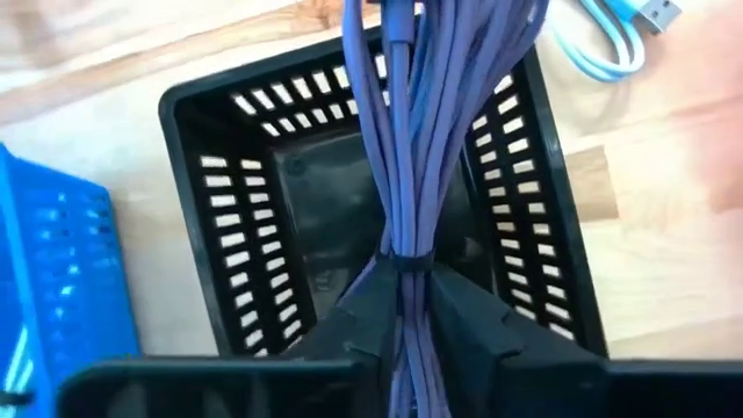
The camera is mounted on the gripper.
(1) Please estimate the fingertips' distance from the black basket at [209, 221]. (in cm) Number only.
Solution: 6
